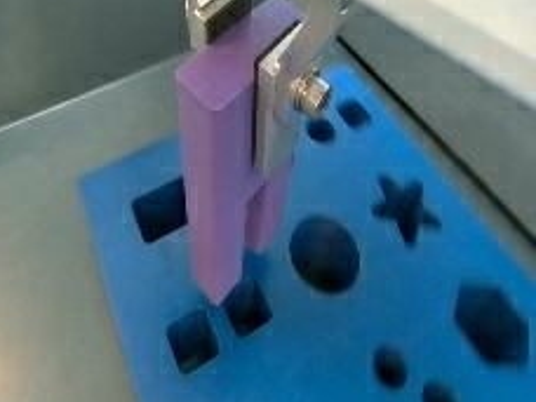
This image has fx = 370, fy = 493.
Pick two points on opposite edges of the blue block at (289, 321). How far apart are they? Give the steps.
True size ≈ 23.5 cm
Opposite edges: (131, 367), (510, 259)
Size in the image = √((510 - 131)² + (367 - 259)²) = 394 px
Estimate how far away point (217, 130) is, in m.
0.121
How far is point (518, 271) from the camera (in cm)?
22.6
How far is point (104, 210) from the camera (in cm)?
23.2
